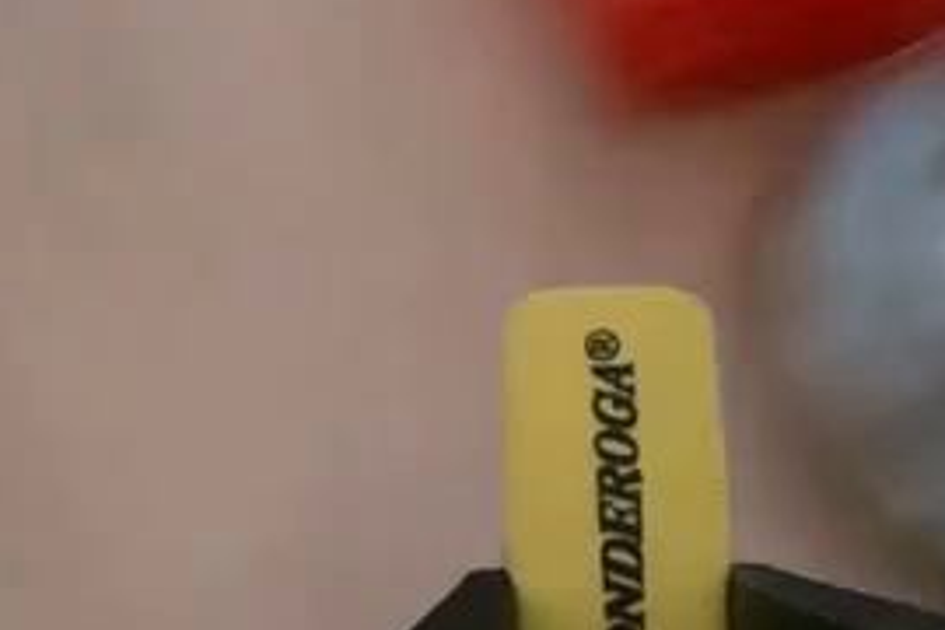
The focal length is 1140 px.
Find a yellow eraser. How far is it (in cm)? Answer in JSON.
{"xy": [621, 603], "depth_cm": 9.9}
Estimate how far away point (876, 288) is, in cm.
20.8
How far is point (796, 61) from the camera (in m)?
0.24
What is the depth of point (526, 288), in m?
0.23
